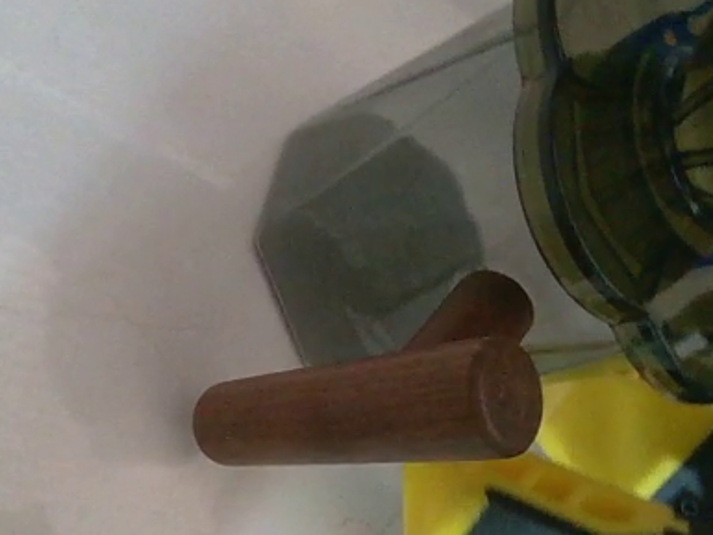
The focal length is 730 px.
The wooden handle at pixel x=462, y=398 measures 18 millimeters across.
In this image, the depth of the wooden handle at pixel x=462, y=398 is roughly 111 millimeters.
